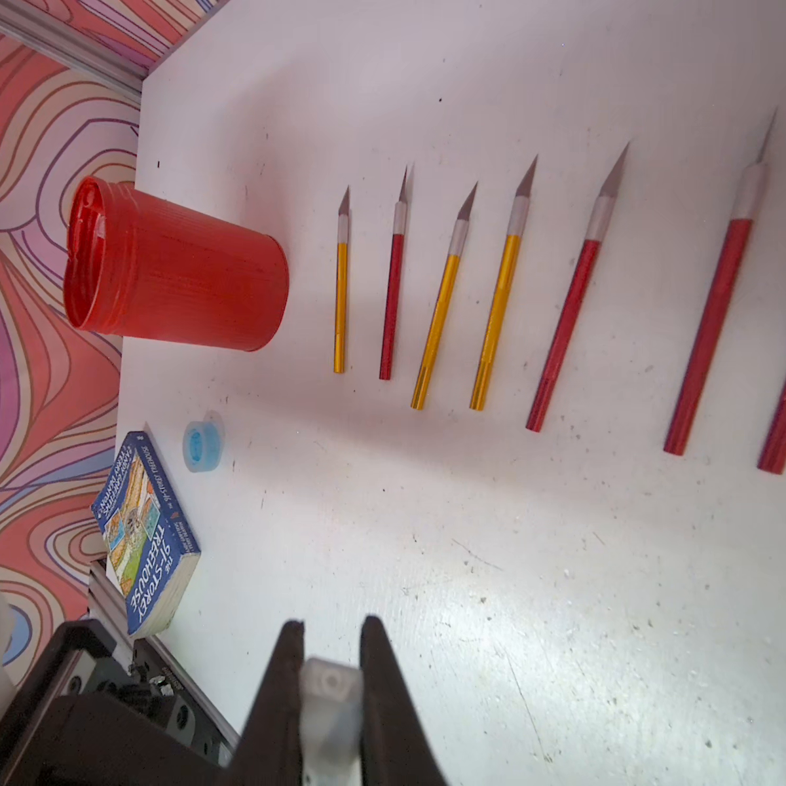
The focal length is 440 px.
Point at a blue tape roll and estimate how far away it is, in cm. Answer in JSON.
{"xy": [204, 443], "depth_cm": 46.0}
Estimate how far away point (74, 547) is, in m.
0.707
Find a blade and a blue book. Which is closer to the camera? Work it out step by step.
Blade: pixel (618, 168), depth ≈ 21.9 cm
Blue book: pixel (147, 533), depth ≈ 52.4 cm
Depths: 21.9 < 52.4
Closer to the camera: blade
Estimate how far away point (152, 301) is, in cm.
32.0
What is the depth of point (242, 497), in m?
0.435
